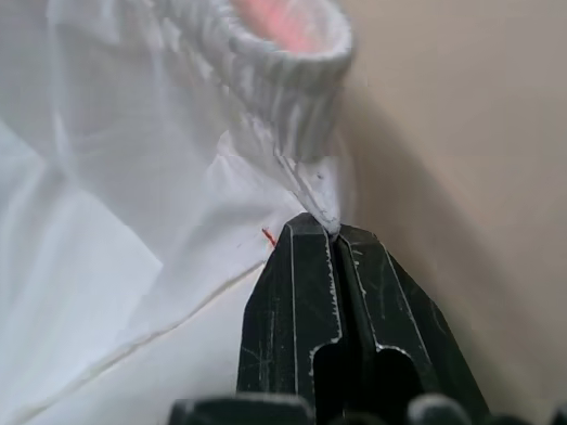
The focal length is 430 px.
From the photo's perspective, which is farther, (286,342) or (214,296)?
(214,296)

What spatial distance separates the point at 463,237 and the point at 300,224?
6.7 cm

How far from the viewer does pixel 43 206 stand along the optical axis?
0.680ft

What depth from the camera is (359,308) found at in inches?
2.52

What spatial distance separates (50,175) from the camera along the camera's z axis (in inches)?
8.20

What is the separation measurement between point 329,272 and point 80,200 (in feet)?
0.543

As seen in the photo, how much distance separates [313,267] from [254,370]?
1.9cm

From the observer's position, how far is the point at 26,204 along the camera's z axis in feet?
0.692

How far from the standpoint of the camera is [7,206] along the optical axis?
0.214 m

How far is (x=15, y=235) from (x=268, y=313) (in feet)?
0.625

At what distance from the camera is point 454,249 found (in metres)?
0.123

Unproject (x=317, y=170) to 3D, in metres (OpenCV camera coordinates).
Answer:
(0.007, -0.008, 0.084)

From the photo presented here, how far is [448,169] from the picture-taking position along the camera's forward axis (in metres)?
0.136

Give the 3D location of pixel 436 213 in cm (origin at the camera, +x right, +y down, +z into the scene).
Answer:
(4.7, 0.0, 13.0)

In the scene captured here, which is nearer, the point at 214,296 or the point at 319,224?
the point at 319,224

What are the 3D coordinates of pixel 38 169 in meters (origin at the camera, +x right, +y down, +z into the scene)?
(-0.121, -0.021, 0.213)

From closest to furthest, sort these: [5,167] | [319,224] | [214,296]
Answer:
[319,224]
[214,296]
[5,167]

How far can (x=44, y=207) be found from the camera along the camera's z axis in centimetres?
20.7

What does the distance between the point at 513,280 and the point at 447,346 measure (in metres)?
0.068

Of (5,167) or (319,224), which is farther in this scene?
(5,167)

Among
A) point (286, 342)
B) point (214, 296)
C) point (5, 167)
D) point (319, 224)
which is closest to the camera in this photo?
point (286, 342)

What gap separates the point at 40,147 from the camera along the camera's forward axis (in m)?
0.207
